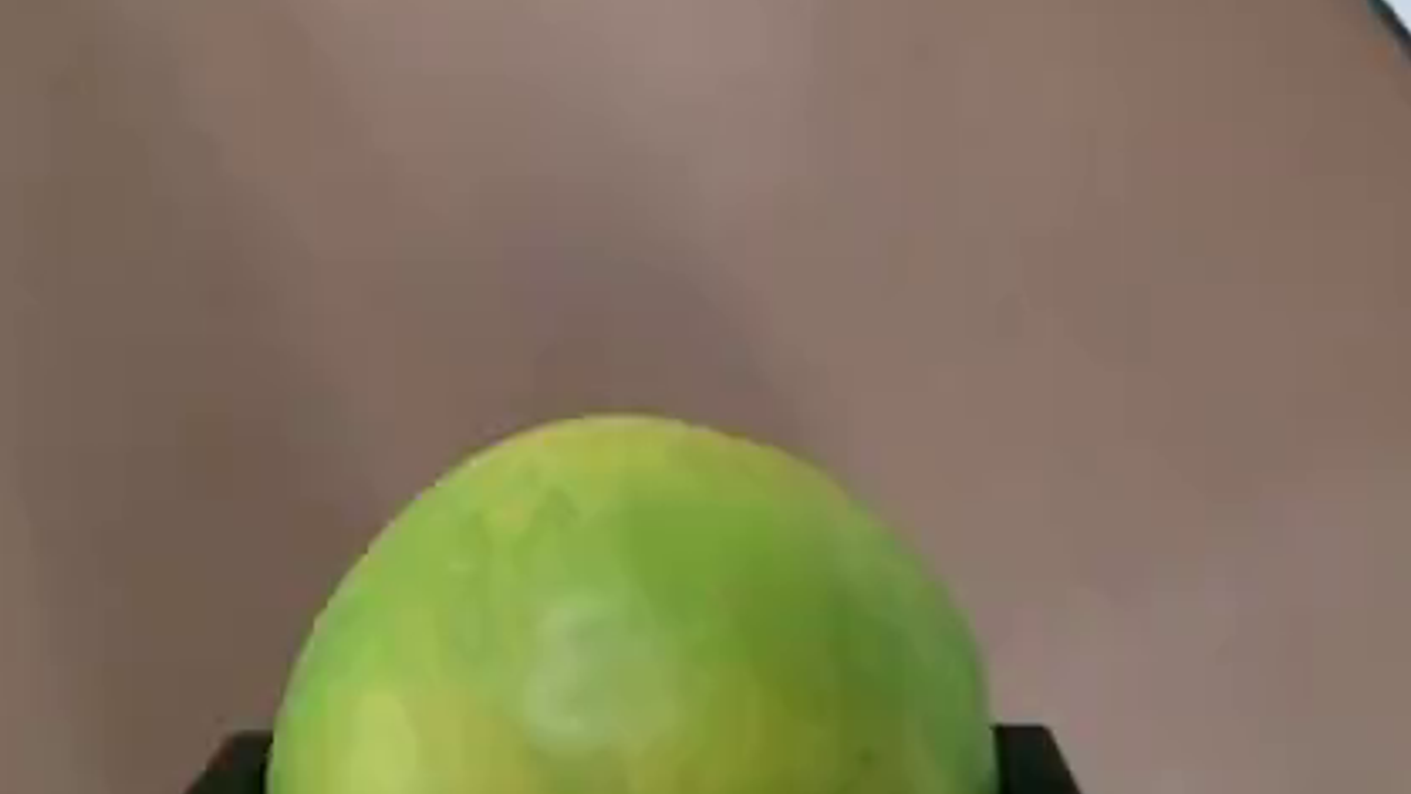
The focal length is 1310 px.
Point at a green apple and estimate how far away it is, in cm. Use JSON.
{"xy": [632, 772], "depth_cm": 10.8}
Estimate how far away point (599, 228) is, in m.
0.560
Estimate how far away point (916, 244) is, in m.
0.537
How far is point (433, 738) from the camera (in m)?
0.112
